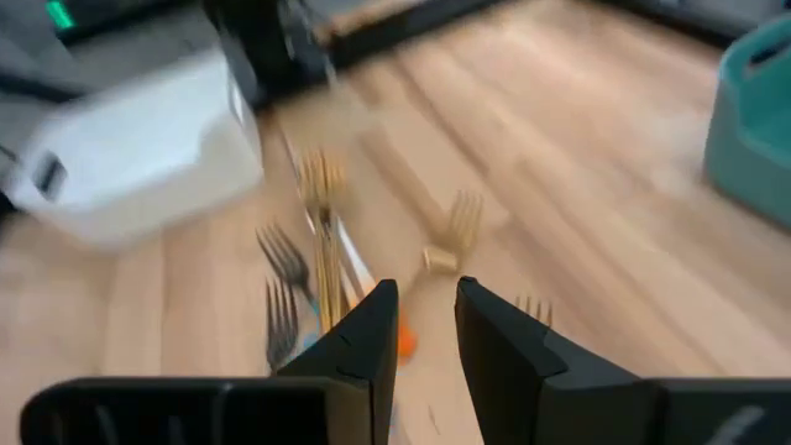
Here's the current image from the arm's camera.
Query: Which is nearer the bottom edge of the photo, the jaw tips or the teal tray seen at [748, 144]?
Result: The jaw tips.
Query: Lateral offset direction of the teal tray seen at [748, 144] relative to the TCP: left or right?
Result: right
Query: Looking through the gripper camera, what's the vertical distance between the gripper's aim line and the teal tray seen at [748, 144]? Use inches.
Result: 0.8 up
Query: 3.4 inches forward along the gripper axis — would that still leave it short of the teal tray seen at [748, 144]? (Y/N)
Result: Y.
